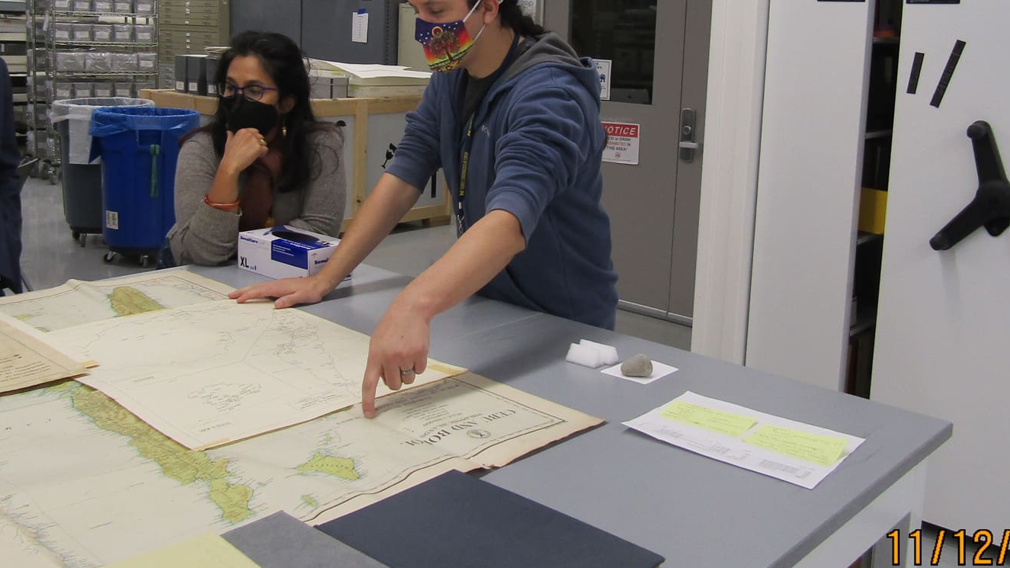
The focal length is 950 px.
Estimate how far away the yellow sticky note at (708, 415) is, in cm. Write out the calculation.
Edge pixels: (664, 407), (750, 429)
Real size ≈ 12.2 cm
Size in the image = √((750 − 664)² + (429 − 407)²) = 89 px
Distance from the camera = focal length × real size ÷ size in the image = 950 × 12.2 ÷ 89 = 130.2 cm
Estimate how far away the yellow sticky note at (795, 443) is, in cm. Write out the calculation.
Edge pixels: (746, 436), (845, 454)
Real size ≈ 13.0 cm
Size in the image = √((845 − 746)² + (454 − 436)²) = 101 px
Distance from the camera = focal length × real size ÷ size in the image = 950 × 13.0 ÷ 101 = 122.3 cm
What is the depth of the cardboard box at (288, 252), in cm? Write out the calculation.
Edge pixels: (237, 242), (339, 242)
Real size ≈ 20.9 cm
Size in the image = 339 − 237 = 102 px
Distance from the camera = focal length × real size ÷ size in the image = 950 × 20.9 ÷ 102 = 194.7 cm
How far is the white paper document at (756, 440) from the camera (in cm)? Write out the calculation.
Edge pixels: (647, 412), (840, 463)
Real size ≈ 26.1 cm
Size in the image = √((840 − 647)² + (463 − 412)²) = 200 px
Distance from the camera = focal length × real size ÷ size in the image = 950 × 26.1 ÷ 200 = 124.0 cm
